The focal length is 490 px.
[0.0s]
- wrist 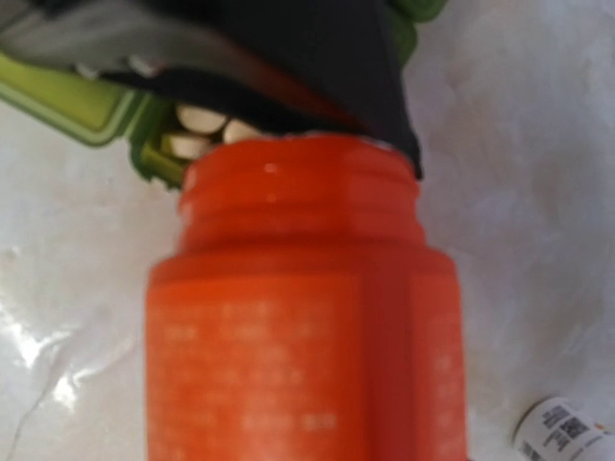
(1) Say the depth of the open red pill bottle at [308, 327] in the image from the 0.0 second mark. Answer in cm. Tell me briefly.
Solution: Close to 5.5 cm.
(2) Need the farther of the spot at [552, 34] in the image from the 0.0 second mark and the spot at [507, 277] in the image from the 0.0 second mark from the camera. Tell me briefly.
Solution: The spot at [507, 277] in the image from the 0.0 second mark is farther.
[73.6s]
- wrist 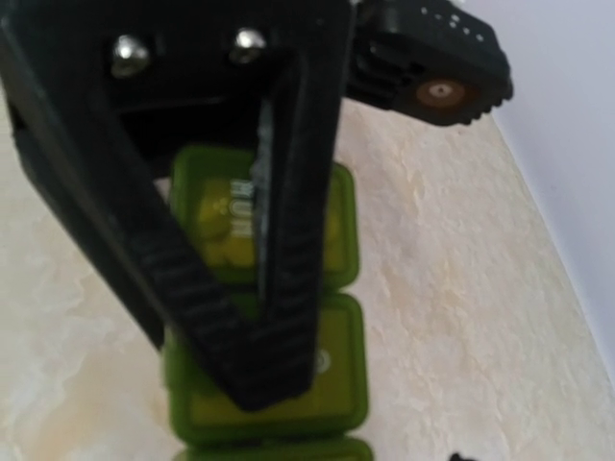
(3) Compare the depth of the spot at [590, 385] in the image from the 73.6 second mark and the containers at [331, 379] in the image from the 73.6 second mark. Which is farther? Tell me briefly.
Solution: The spot at [590, 385] in the image from the 73.6 second mark, by depth.
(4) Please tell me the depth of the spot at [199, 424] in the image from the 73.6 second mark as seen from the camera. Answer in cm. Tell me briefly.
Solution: Its depth is about 8.4 cm.
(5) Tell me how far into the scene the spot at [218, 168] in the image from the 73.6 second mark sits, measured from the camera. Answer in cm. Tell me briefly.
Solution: The depth is 9.5 cm.
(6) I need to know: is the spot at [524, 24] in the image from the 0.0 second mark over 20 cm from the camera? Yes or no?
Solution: No
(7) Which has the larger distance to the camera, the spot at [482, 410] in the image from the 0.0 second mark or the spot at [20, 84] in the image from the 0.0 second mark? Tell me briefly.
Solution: The more distant is the spot at [482, 410] in the image from the 0.0 second mark.
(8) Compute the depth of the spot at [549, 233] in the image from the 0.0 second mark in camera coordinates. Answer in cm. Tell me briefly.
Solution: 16.0 cm or so.
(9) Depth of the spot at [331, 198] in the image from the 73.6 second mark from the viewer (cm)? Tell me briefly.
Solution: Close to 10.4 cm.
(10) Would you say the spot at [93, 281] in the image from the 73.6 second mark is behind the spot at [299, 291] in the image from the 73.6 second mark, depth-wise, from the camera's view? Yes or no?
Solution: Yes
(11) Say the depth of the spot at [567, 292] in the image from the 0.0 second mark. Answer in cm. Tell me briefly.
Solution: Looks like 17.3 cm.
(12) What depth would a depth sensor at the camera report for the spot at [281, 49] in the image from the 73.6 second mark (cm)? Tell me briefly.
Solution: Close to 8.5 cm.
